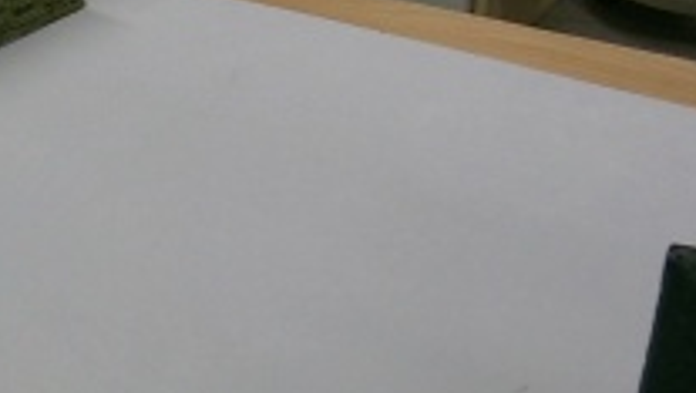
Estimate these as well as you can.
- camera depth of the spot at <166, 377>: 26.2 centimeters
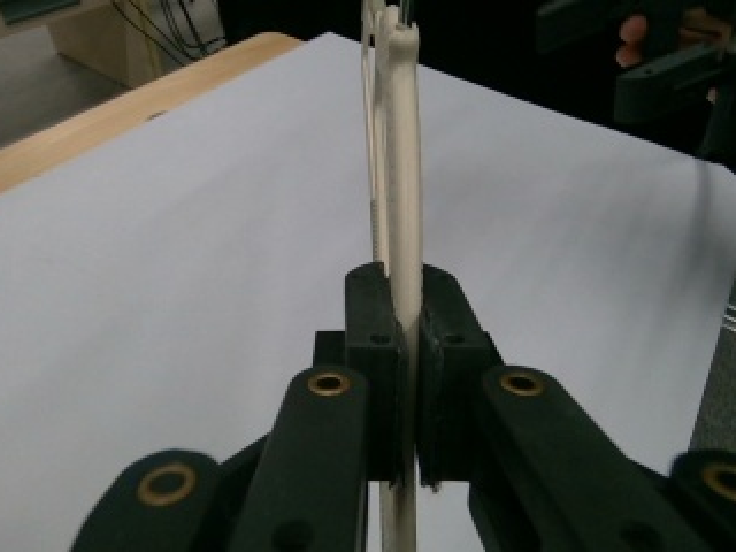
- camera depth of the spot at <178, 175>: 41.6 centimeters
